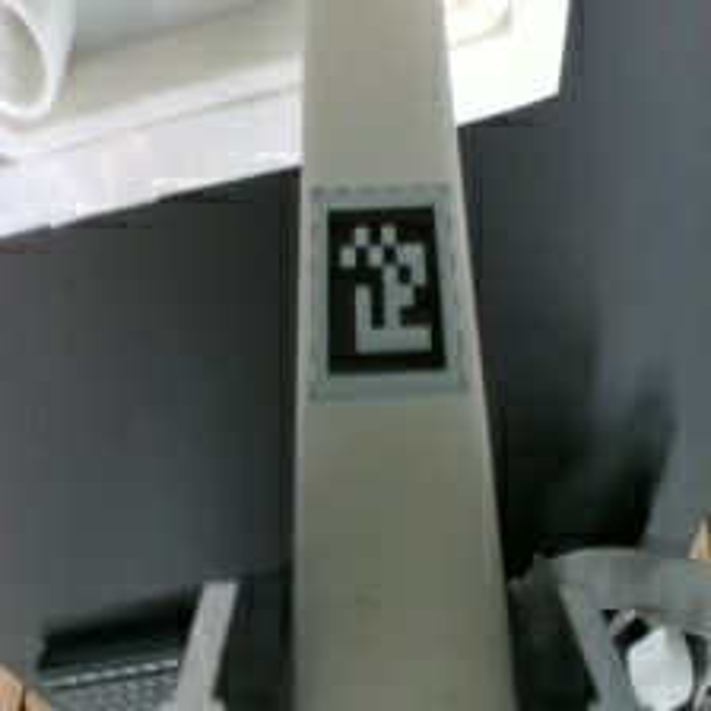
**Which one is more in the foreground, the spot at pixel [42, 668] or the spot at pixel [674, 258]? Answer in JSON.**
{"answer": "spot at pixel [674, 258]"}

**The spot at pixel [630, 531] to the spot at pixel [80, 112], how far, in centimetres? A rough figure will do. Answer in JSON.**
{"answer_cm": 45}

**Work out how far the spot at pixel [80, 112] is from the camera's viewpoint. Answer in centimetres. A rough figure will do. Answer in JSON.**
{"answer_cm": 20}

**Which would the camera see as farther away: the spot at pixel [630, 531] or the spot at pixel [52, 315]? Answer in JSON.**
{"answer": "spot at pixel [630, 531]"}

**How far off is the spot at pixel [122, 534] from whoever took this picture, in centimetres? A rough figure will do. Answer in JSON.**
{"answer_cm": 42}

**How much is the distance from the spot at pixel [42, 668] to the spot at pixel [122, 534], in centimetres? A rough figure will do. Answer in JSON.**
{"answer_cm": 19}

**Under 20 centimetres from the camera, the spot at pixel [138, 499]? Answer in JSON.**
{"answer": false}

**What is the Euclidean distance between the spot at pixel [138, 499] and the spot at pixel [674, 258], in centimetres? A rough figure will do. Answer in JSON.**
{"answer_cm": 38}

